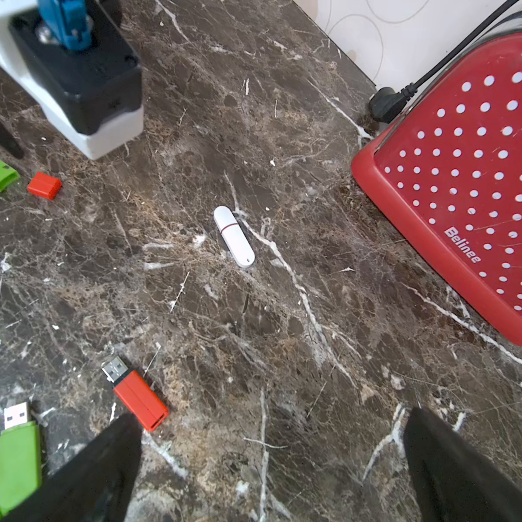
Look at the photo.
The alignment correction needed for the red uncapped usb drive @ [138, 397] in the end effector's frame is 96 mm to the left and 82 mm down.
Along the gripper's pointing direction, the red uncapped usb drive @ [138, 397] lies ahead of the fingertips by 78 mm.
